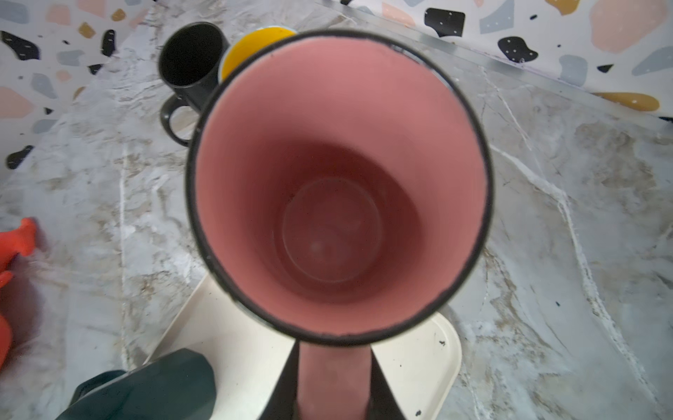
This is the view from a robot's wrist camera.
camera to the point at (182, 404) distance pls

Somewhere near 21.9 centimetres.

What distance separates the point at (400, 78) from the camera?

It's about 8.0 centimetres away.

How long would a straight line from the point at (182, 404) to the point at (64, 145) be?

Roughly 43.0 centimetres in a straight line.

I need to know which is nearer the camera, the point at (163, 110) or the point at (508, 355).

The point at (508, 355), it seems.

Find the depth of the point at (411, 370).

Approximately 23.4 centimetres.

Estimate depth: the point at (64, 145).

Close to 38.4 centimetres.

how far away is the point at (450, 326) from the camera in this shot

Close to 23.0 centimetres.

Give me the direct distance from the point at (400, 78) to the point at (450, 326).

Looks like 23.1 centimetres.

